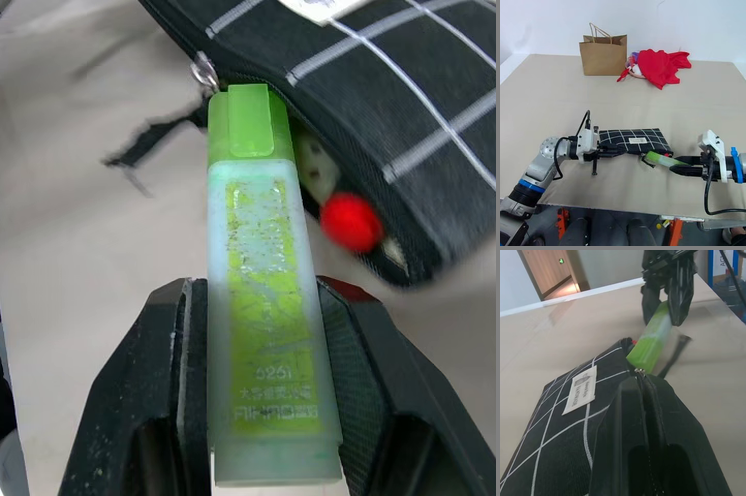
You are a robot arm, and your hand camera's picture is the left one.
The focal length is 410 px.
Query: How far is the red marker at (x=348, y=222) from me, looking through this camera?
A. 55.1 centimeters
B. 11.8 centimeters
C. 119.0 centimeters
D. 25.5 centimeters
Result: B
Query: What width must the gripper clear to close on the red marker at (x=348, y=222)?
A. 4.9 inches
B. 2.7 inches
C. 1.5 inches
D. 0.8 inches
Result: D
